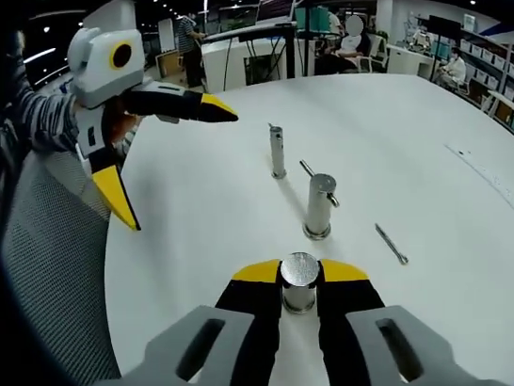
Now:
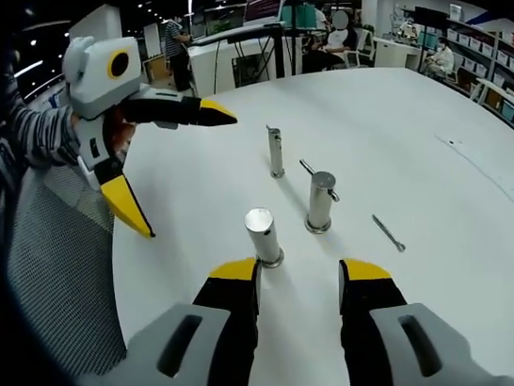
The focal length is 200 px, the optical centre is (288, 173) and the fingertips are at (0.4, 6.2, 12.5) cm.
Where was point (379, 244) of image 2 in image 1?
[380, 255]
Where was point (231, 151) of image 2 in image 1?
[233, 148]
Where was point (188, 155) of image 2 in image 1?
[190, 150]
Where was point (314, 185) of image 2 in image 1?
[313, 188]
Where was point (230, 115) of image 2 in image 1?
[230, 111]
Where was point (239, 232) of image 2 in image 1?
[235, 232]
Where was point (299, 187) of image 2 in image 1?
[299, 190]
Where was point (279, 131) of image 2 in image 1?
[280, 129]
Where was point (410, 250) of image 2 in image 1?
[413, 263]
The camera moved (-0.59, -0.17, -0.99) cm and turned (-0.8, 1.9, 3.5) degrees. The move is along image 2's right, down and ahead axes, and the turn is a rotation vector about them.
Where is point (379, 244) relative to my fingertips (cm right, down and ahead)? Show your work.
In image 1: (380, 255)
Lens distortion: too large to triangulate
Depth: about 17.4 cm
Right of the camera: about 8.9 cm
Down from the camera: about 7.0 cm
From the fingertips = (right, down, depth) - fingertips = (8.9, 7.0, 17.4) - (0.4, 6.2, 12.5) = (8.5, 0.8, 4.9) cm
If I closed now, would that point be between the fingertips? no
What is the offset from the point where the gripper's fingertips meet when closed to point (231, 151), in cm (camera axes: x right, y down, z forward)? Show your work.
In image 1: (233, 148)
Lens distortion: small
Corrected for the turn = (233, 148) rotated by (0.8, -1.9, -3.5) degrees = (224, 149)
Shift in x = 224 - 231 = -7 px, too small to triangulate
Depth: about 29.5 cm
Right of the camera: about -8.8 cm
Down from the camera: about -3.4 cm
From the fingertips = (right, down, depth) - fingertips = (-8.8, -3.4, 29.5) - (0.4, 6.2, 12.5) = (-9.2, -9.6, 17.0) cm
If I closed now, would that point be between the fingertips? no
